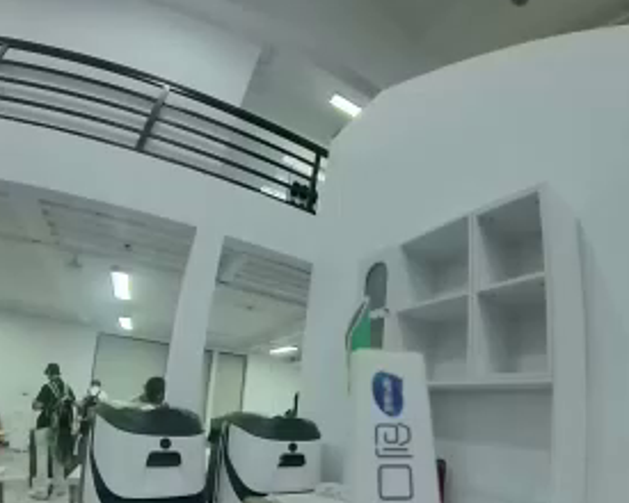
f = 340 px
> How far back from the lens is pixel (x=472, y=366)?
40.0 inches
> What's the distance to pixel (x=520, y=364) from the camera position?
42.4 inches
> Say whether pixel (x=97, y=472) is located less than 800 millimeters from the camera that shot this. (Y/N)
N
